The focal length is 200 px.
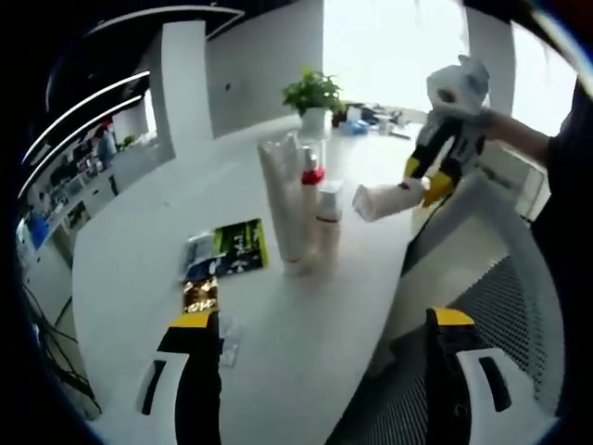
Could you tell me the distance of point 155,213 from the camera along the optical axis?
415mm

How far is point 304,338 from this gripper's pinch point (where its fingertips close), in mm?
106

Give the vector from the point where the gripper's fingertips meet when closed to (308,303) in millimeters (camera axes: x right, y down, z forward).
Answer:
(-6, 44, 111)

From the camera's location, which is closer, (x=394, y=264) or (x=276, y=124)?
(x=394, y=264)

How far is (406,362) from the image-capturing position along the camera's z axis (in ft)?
0.545

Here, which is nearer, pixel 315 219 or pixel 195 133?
pixel 315 219

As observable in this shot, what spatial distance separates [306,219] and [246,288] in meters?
0.127

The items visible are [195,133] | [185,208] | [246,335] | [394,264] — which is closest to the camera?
[246,335]

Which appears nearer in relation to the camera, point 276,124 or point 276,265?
point 276,265

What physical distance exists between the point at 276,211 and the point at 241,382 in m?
0.193

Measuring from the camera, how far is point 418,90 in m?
1.545

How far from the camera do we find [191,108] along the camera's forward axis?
1.879 metres

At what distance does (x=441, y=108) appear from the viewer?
0.171 metres

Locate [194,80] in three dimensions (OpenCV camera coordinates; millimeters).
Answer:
(-1600, -1953, 1660)

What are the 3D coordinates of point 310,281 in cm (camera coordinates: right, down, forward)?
(-0.6, 7.2, 26.1)

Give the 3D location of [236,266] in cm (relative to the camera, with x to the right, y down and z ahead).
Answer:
(-11.9, 5.8, 27.9)

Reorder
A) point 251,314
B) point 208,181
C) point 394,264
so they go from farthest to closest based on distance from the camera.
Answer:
point 208,181, point 394,264, point 251,314

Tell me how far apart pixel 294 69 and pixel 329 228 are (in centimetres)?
262.3

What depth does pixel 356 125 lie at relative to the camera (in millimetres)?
868

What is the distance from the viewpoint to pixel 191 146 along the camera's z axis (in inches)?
86.18

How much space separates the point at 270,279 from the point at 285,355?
11.1 centimetres

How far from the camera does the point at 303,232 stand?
23.7cm

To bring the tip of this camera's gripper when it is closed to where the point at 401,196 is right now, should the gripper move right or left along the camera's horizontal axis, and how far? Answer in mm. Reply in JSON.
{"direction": "right", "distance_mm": 86}

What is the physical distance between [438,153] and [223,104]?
10.640ft

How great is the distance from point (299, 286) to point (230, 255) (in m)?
0.129

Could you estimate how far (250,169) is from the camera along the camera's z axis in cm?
57.1

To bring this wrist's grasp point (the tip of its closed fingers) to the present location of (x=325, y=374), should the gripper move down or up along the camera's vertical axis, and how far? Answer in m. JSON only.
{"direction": "down", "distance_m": 0.103}
